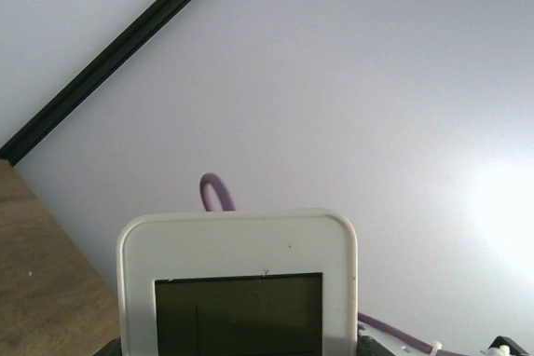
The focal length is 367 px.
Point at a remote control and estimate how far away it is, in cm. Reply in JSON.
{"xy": [235, 327], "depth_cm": 8.3}
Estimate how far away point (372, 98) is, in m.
0.66
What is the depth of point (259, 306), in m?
0.08
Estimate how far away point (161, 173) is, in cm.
70.9
